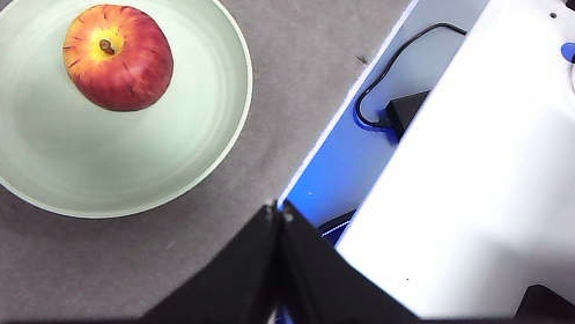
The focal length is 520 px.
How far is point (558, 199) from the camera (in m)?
0.39
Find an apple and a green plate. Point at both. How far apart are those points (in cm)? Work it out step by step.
Apple: at (116, 52), depth: about 35.8 cm
Green plate: at (78, 157), depth: about 37.6 cm
Difference across the image: about 8.0 cm
Depth difference = 37.6 - 35.8 = 1.8 cm
Total distance = sqrt(difference across the image^2 + depth difference^2) = sqrt(8.0^2 + 1.8^2) = 8.2 cm
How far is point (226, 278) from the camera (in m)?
0.09
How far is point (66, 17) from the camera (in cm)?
41.1
